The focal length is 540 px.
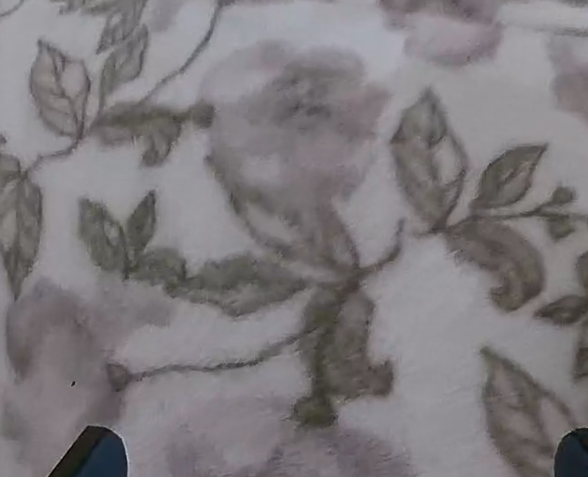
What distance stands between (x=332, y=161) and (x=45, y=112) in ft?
0.374

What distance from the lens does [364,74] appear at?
7.42 inches

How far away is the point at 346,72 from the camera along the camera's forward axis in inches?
7.44

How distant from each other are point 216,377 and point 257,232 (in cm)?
4.6

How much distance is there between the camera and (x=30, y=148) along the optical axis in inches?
7.34

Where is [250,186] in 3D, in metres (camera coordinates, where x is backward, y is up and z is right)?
(-0.175, 0.017, -0.014)

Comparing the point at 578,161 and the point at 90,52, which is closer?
the point at 578,161

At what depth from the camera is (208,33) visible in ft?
0.655

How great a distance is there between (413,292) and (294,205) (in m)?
0.046

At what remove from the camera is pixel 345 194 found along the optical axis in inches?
6.77

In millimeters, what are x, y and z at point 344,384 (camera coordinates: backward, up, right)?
(-151, -42, 14)

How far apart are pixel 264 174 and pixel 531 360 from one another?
10.3 cm

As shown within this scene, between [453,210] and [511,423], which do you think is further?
[453,210]

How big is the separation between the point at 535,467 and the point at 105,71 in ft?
0.678

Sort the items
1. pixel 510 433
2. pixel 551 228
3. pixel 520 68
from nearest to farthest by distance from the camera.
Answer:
pixel 510 433, pixel 551 228, pixel 520 68

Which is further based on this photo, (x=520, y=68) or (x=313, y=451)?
(x=520, y=68)

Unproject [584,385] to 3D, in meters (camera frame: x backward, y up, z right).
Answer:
(-0.146, -0.045, 0.090)

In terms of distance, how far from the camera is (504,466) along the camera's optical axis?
139mm

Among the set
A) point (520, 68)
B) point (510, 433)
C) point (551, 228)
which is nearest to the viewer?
point (510, 433)

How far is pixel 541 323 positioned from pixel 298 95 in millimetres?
113

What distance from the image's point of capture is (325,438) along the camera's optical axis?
14.5cm

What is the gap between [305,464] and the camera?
143 mm

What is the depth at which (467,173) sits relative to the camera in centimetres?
17.3
